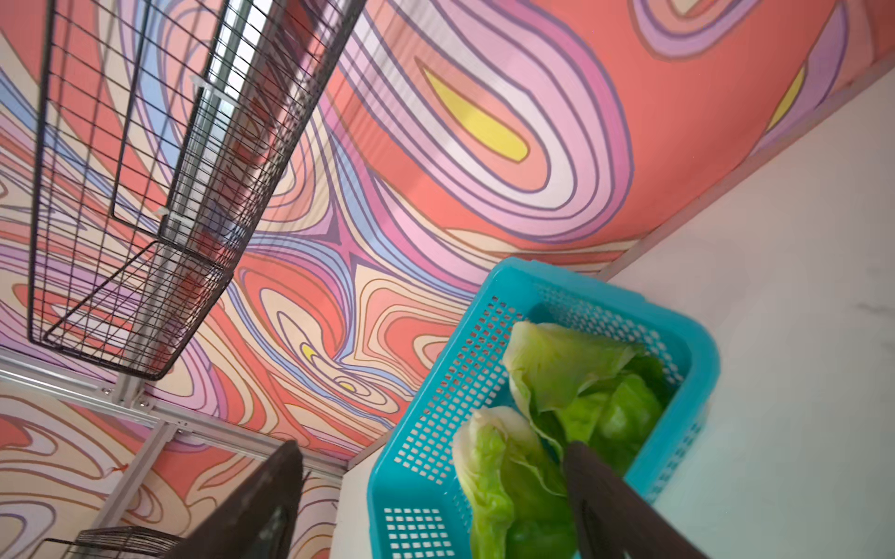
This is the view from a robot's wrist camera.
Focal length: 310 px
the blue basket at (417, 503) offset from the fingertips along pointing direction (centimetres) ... 18.4
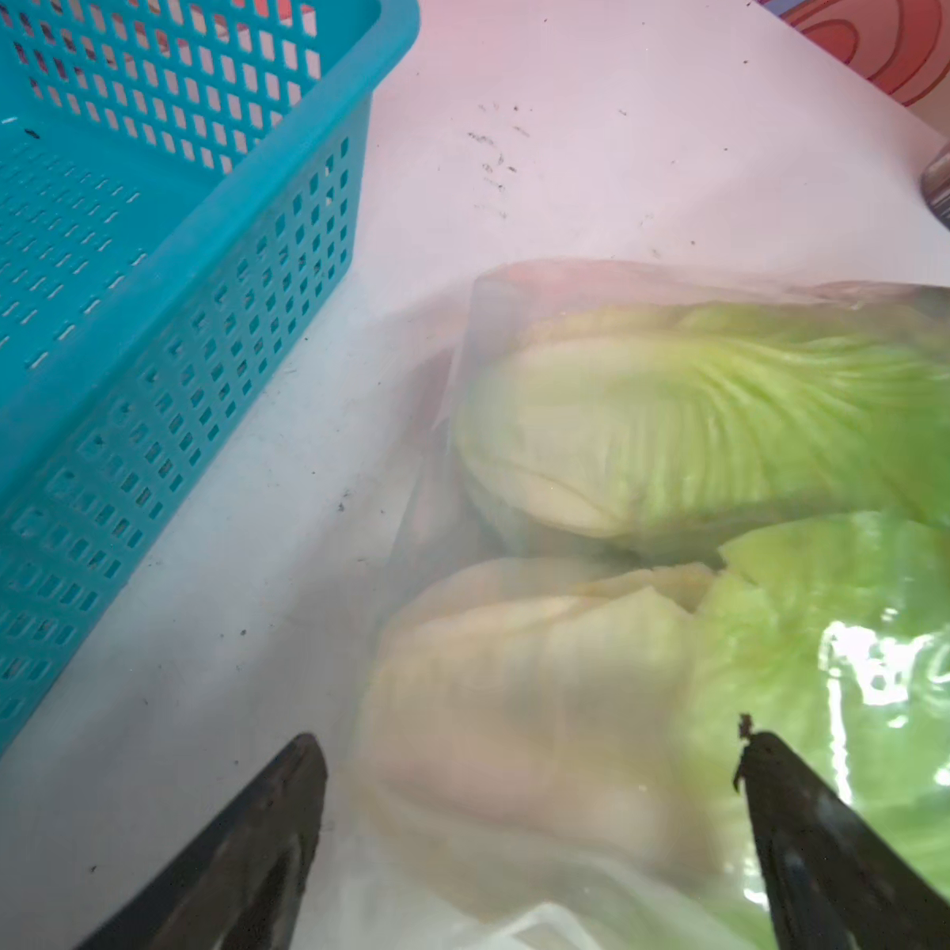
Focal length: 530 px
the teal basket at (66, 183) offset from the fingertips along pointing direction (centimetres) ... 23.6
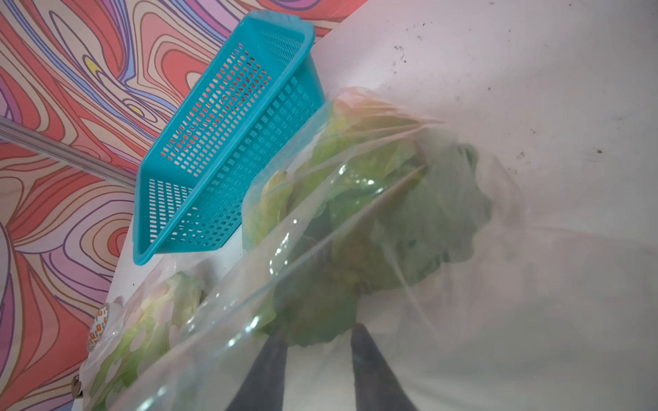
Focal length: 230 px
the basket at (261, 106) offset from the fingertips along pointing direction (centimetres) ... 20.8
